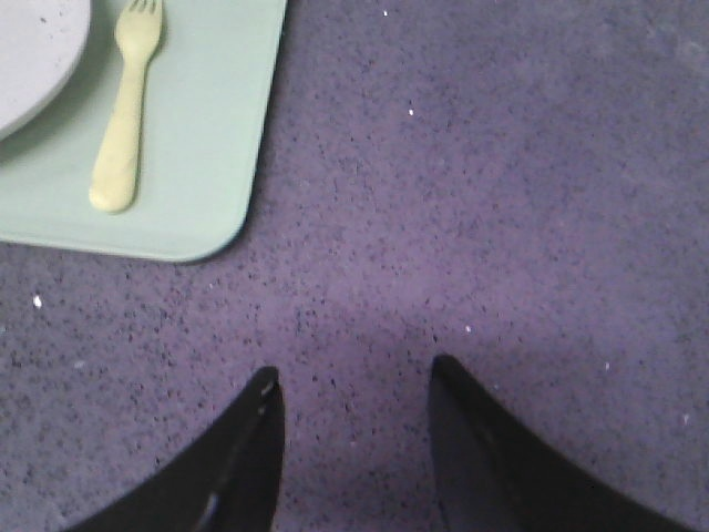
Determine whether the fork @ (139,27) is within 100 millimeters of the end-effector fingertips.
no
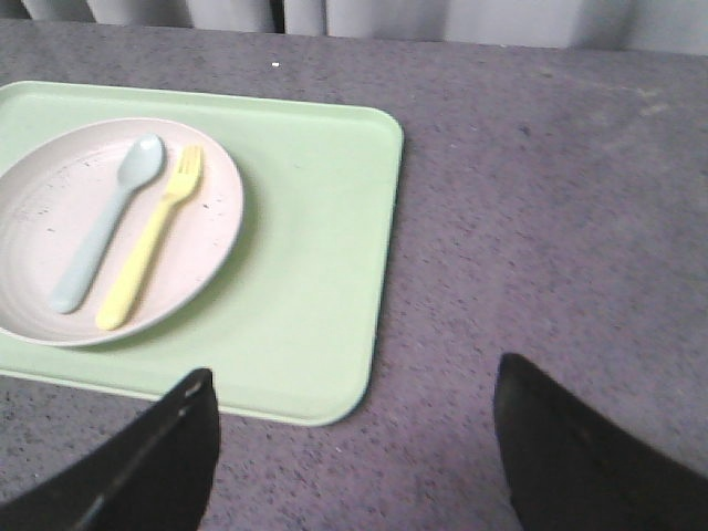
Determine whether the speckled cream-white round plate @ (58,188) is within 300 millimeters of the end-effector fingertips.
no
